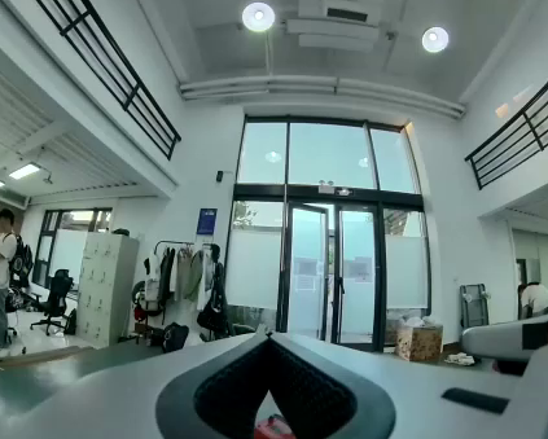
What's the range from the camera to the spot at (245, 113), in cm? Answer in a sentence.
From where the picture was taken, the spot at (245, 113) is about 419.1 cm away.
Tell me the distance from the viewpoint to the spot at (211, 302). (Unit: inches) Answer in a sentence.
The distance between the lens and the spot at (211, 302) is 96.0 in.
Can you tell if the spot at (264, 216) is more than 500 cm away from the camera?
No.
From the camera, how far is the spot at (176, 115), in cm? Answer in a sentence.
Relative to the camera, the spot at (176, 115) sits at a depth of 363.7 cm.
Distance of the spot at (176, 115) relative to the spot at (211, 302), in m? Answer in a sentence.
A straight line from the spot at (211, 302) to the spot at (176, 115) would be 3.718 m long.
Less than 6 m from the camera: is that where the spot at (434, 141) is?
Yes.
